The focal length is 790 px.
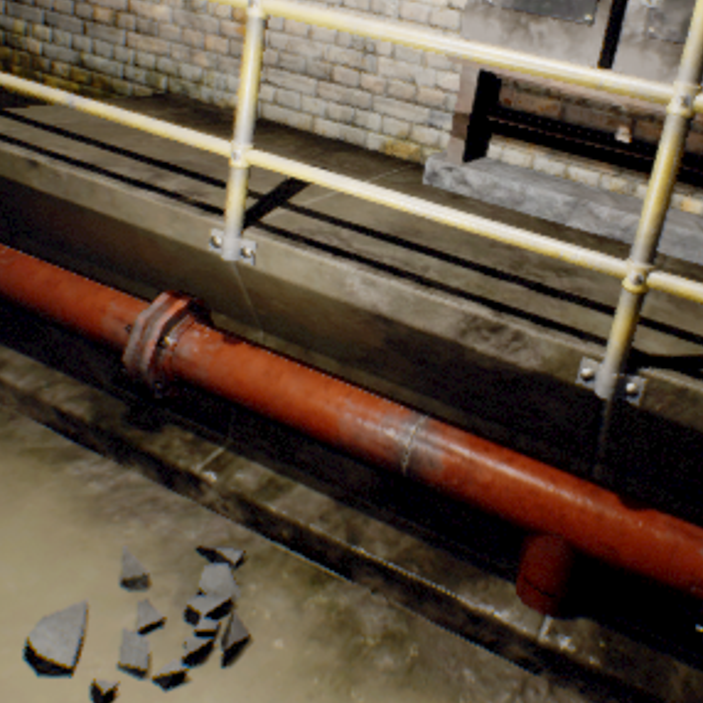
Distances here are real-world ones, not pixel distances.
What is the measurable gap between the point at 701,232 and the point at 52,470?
99.0 inches

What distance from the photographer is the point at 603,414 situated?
2217mm

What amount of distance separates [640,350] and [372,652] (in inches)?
45.9

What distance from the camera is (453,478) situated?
2.48m

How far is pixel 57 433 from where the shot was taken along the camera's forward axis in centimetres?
322

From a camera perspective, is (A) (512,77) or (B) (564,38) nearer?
(B) (564,38)

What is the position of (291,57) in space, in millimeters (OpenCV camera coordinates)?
(-306, -1481, 3796)

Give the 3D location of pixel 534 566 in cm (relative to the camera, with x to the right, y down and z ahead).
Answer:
(55, 61, 246)

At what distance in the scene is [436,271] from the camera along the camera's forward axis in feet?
8.10

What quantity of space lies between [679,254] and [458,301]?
1169 mm

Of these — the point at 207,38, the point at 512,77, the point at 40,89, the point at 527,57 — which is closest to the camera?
the point at 527,57

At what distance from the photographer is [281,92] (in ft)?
12.8

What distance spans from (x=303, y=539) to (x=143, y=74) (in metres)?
2.80

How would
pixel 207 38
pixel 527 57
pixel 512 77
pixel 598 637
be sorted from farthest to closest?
1. pixel 207 38
2. pixel 512 77
3. pixel 598 637
4. pixel 527 57

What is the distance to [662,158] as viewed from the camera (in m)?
1.79

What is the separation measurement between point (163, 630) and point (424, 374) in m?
1.02

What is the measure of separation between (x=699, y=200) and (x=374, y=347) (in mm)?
1566

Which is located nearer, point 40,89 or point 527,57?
point 527,57

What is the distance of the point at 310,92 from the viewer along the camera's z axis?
3.81 metres

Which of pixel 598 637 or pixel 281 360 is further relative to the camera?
pixel 281 360

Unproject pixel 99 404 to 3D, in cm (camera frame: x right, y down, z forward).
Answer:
(-92, 16, 318)

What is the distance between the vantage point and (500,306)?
2297 mm

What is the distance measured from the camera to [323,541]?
2.73 m
